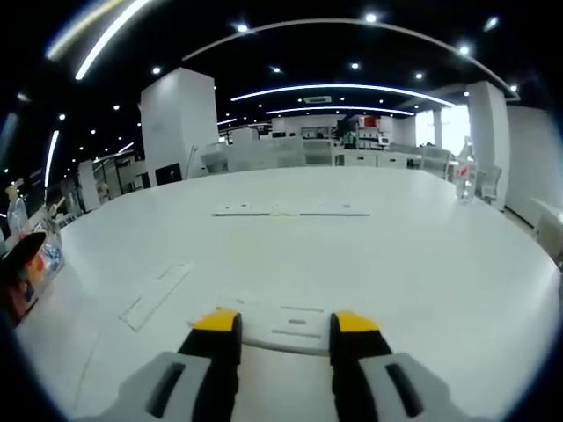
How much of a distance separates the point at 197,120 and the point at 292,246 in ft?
9.853

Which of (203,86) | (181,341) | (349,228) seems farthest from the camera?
(203,86)

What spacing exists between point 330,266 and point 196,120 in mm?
3050

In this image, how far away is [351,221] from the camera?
0.909ft

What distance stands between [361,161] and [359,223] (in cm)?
192.4

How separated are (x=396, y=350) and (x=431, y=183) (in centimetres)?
64.3

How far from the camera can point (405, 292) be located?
130mm

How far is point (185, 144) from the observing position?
2.177 meters

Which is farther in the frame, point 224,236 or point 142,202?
point 142,202

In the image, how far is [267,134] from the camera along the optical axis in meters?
5.103

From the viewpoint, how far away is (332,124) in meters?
5.217

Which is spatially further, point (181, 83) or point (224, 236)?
point (181, 83)

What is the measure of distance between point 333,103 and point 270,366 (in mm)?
6301

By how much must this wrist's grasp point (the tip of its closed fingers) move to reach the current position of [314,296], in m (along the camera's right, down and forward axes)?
(0.015, 0.005, 0.018)

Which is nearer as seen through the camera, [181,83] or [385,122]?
[181,83]

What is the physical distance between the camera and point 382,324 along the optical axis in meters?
0.107

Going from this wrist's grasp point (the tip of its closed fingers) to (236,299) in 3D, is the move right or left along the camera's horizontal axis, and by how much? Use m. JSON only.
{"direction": "left", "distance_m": 0.053}

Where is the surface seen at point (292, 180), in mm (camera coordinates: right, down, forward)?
(28, -141, 575)

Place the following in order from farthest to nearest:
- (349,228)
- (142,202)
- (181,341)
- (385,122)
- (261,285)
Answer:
(385,122), (142,202), (349,228), (261,285), (181,341)

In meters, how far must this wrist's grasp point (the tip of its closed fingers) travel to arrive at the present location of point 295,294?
0.023

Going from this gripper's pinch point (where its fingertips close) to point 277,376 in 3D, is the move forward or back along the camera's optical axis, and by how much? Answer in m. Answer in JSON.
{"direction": "back", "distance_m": 0.044}

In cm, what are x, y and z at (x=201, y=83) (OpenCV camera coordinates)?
(-137.5, -239.8, 219.9)

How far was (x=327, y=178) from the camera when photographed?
1.868 feet

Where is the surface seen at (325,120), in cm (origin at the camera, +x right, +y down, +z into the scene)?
(134.4, -338.3, 520.3)

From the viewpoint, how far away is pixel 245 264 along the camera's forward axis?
0.649ft

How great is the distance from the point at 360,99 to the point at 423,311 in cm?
644.1

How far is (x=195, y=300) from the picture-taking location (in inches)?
5.84
